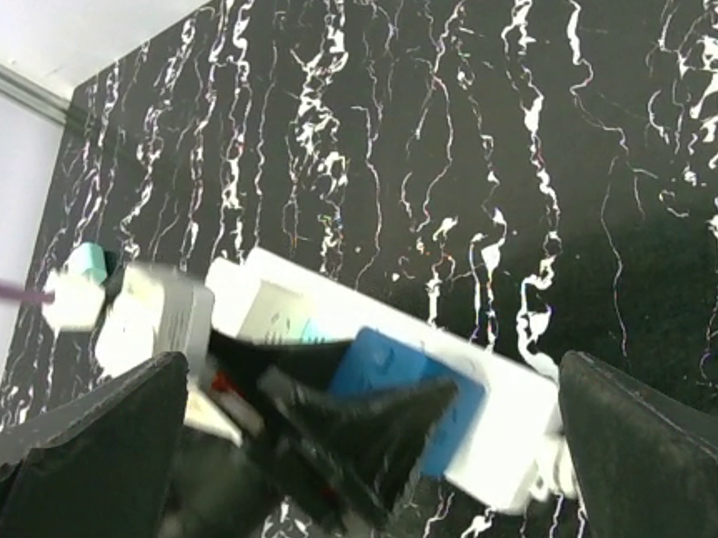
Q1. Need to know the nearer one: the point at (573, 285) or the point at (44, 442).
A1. The point at (44, 442).

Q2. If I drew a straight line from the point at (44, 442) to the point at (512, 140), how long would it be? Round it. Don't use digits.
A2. Forty-three centimetres.

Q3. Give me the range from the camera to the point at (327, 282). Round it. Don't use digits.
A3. Fifty-one centimetres.

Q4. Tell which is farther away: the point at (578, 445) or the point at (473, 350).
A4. The point at (473, 350).

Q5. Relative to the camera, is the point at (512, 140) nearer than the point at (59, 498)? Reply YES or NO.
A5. NO.

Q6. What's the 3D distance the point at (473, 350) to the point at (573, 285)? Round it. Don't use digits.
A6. Eight centimetres.

